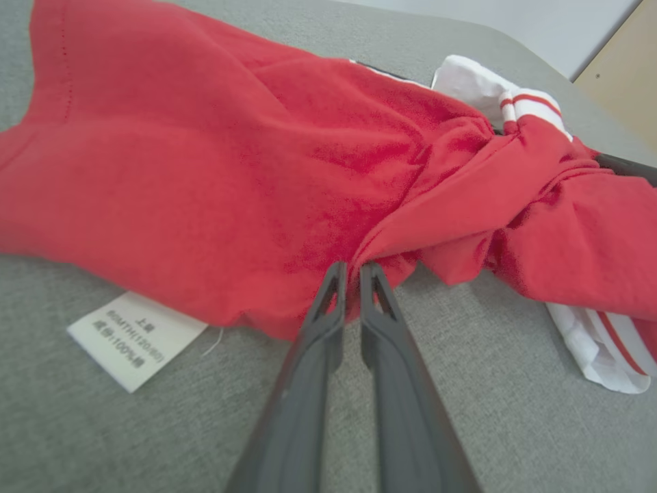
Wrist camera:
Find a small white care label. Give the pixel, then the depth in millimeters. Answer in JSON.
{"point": [133, 339], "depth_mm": 104}
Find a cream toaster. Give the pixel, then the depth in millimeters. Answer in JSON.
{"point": null, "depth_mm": null}
